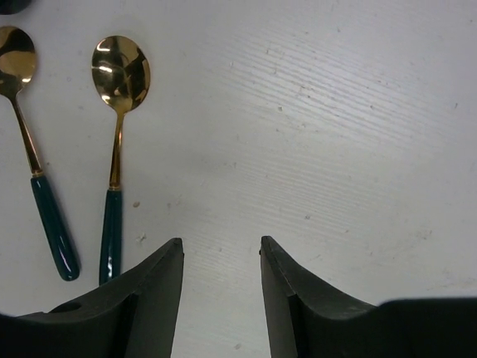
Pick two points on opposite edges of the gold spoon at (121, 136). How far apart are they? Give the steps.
True size: about 16.5 cm
Edges: (121, 36), (121, 268)
Size in pixels = 268 - 36 = 232 px
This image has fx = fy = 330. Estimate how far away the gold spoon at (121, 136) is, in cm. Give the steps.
Distance = focal length * true size / size in pixels = 330 * 16.5 / 232 = 23.5 cm
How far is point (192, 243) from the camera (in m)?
0.252
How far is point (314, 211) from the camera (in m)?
0.246
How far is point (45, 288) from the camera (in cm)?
26.1
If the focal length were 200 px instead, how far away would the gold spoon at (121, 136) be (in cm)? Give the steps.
Distance = focal length * true size / size in pixels = 200 * 16.5 / 232 = 14.2 cm
